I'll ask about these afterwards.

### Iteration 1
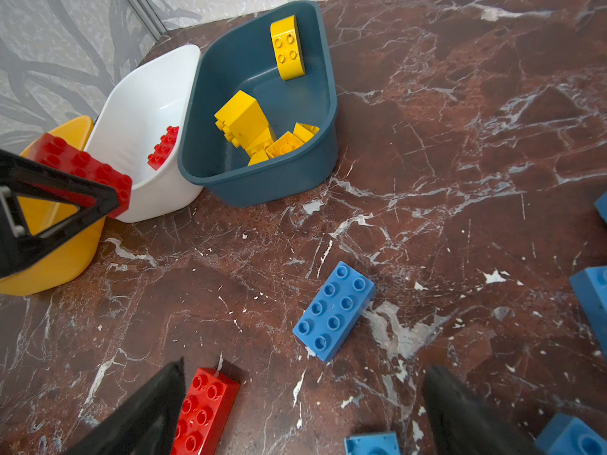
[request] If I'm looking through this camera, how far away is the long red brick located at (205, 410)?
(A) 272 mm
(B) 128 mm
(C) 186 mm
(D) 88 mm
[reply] C

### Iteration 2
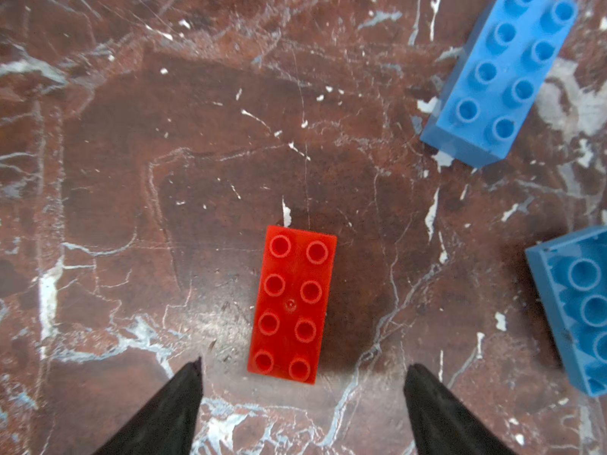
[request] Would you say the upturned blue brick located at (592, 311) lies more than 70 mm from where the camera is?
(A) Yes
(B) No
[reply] A
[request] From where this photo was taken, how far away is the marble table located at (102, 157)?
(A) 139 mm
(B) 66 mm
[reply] A
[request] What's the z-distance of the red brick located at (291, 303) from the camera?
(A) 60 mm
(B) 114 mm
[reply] B
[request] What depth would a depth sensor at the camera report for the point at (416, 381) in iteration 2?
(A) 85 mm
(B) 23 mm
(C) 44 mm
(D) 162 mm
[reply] A
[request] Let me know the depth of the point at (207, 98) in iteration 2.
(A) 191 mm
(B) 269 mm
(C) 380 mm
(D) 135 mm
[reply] D
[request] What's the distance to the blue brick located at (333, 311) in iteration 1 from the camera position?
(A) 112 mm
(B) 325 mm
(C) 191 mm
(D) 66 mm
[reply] C
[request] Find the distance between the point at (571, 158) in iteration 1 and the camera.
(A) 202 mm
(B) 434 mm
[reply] A
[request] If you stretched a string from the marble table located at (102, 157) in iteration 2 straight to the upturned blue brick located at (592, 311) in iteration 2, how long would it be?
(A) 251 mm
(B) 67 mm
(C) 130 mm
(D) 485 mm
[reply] A
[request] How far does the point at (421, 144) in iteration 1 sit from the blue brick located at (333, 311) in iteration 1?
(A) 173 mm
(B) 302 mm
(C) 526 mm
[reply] A
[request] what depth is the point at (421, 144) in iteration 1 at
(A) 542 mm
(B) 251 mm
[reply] B
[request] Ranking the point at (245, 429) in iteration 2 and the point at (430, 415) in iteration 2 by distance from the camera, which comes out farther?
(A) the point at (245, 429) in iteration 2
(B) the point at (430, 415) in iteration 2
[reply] A
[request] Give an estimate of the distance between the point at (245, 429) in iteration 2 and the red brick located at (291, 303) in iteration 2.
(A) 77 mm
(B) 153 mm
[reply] A
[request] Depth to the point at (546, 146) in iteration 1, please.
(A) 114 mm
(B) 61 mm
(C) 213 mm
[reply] C
